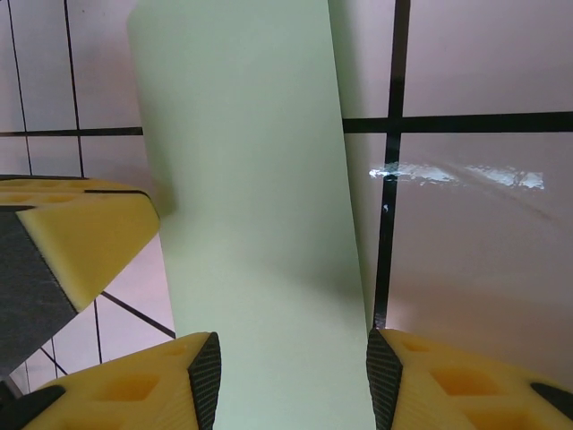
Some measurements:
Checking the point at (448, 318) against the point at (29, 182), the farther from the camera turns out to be the point at (29, 182).
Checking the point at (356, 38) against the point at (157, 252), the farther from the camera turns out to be the point at (157, 252).
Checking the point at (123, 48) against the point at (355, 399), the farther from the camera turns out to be the point at (123, 48).
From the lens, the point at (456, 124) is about 8.3 centimetres away.
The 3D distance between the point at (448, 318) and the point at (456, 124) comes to 4.9 centimetres.
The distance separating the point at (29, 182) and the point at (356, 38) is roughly 13.3 centimetres.
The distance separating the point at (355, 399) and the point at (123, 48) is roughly 18.1 centimetres.
